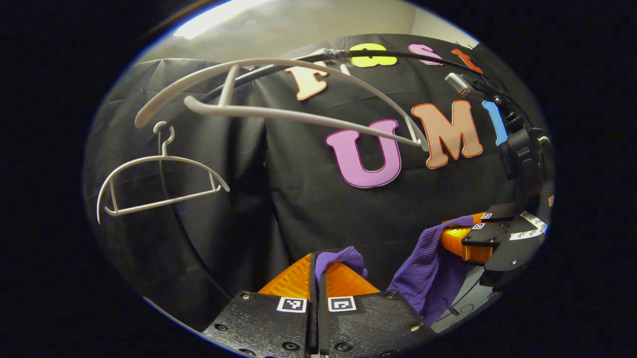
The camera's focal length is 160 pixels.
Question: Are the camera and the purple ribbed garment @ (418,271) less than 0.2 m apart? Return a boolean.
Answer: True

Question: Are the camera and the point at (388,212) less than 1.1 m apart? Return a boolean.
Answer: True

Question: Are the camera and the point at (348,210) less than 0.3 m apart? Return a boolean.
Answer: False

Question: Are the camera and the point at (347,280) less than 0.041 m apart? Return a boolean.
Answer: False

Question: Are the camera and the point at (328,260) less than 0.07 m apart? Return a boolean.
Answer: False

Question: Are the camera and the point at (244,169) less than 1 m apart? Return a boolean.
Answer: True

